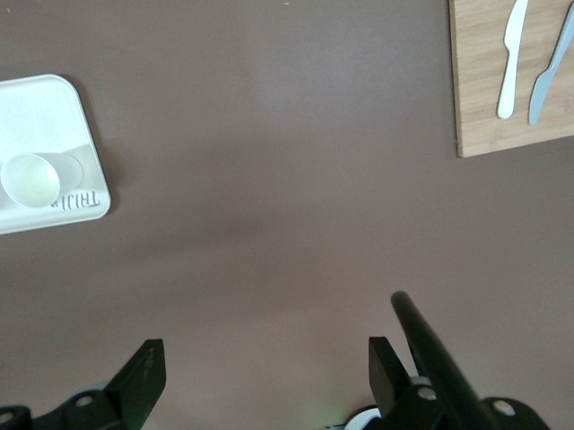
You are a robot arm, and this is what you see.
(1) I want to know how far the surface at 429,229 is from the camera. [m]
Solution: 0.60 m
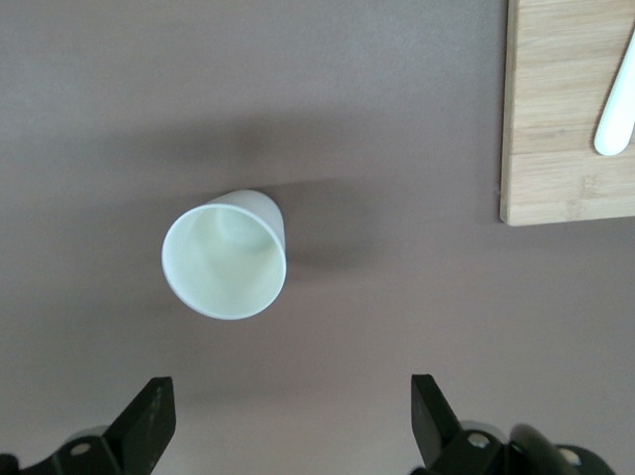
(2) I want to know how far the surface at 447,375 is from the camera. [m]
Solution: 0.37 m
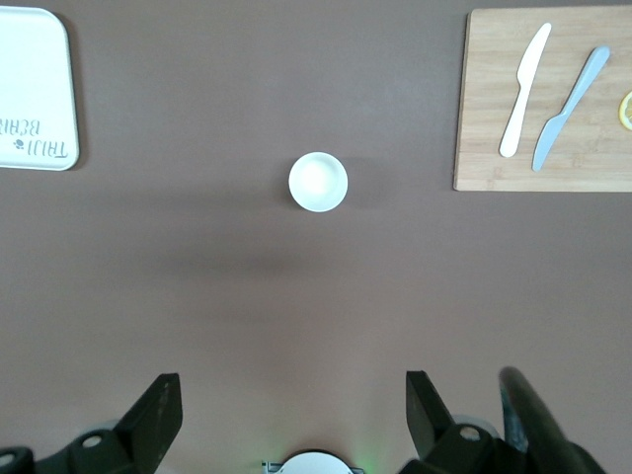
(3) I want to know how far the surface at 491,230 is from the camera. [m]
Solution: 0.58 m
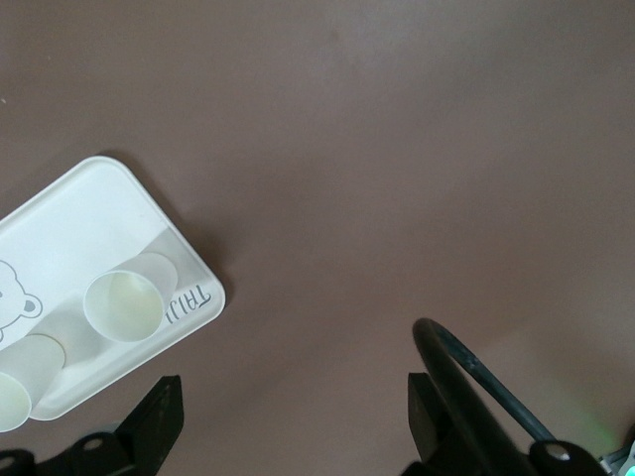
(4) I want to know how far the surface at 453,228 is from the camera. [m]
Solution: 0.45 m
